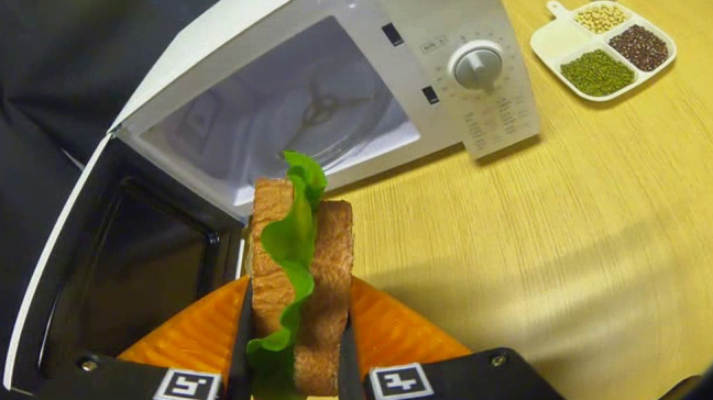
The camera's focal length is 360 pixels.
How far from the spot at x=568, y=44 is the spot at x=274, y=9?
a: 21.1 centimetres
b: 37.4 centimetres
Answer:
b: 37.4 centimetres
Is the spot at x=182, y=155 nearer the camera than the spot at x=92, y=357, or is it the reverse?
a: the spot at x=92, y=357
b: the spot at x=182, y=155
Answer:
a: the spot at x=92, y=357
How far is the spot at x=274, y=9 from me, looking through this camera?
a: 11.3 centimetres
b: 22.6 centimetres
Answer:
b: 22.6 centimetres
